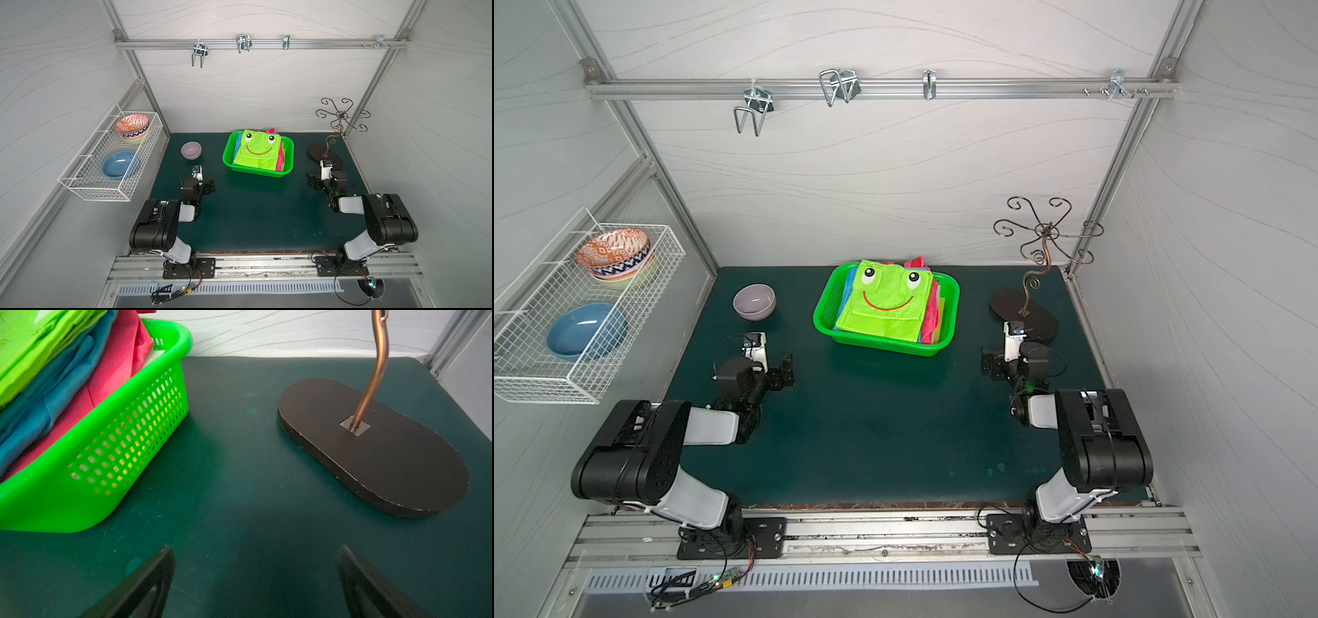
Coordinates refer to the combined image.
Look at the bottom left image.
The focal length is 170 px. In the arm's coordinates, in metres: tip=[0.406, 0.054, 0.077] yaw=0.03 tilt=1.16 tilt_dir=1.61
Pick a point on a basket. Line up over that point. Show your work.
Basket: pixel (119, 438)
Going straight down, the gripper lands at: (252, 579)
Offset right in the picture ≈ -0.124 m
Offset up in the picture ≈ 0.098 m
Picture right, in the arm's axes = (cos(yaw), sin(yaw)) = (cos(0.03), sin(0.03)) = (1.000, 0.030)
Picture up, in the arm's axes = (-sin(yaw), cos(yaw)) = (-0.030, 1.000)
Move = offset right × picture right + offset up × picture up = -0.124 × (1.000, 0.030) + 0.098 × (-0.030, 1.000) = (-0.127, 0.094) m
Target = tip + move = (0.406, 0.054) + (-0.127, 0.094) = (0.279, 0.148) m
Distance to move = √((-0.127)² + 0.094²) = 0.158 m
Lined up to begin with (within 0.02 m)? 0.158 ≥ 0.02, so no
